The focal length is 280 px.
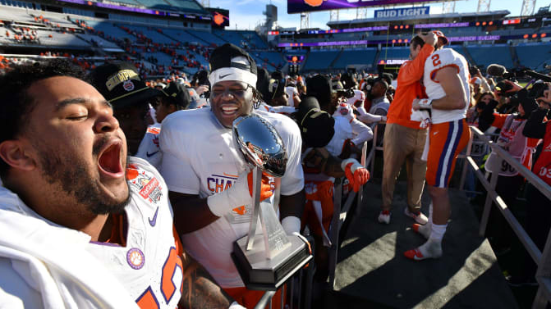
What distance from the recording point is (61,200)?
88 centimetres

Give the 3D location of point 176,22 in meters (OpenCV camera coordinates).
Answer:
(-16.27, -21.84, 46.09)

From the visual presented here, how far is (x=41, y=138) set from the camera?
0.84 metres

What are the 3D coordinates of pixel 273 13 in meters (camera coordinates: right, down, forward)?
(-0.52, -29.28, 57.88)

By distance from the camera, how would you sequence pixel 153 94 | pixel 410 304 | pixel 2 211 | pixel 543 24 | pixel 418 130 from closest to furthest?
1. pixel 2 211
2. pixel 153 94
3. pixel 410 304
4. pixel 418 130
5. pixel 543 24

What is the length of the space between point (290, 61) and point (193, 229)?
49.9m

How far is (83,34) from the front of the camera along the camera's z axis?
31.3m

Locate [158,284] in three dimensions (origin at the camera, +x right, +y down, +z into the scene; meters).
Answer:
(-0.44, 0.49, 1.04)

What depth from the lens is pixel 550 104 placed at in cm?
275

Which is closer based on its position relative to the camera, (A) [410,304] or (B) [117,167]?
(B) [117,167]

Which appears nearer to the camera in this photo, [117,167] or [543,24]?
[117,167]

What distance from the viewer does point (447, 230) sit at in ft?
11.5

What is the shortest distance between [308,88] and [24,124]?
9.04ft

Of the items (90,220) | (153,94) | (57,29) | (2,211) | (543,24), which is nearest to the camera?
(2,211)

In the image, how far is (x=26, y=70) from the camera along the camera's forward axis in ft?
2.94

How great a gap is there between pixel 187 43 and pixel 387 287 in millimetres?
46371

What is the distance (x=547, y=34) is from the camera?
3807cm

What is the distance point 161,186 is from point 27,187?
524mm

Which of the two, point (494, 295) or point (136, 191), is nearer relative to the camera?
point (136, 191)

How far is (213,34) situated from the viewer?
161 feet

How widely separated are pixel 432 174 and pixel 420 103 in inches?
30.0

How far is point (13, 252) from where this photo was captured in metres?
0.64

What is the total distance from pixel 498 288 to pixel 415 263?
70 centimetres
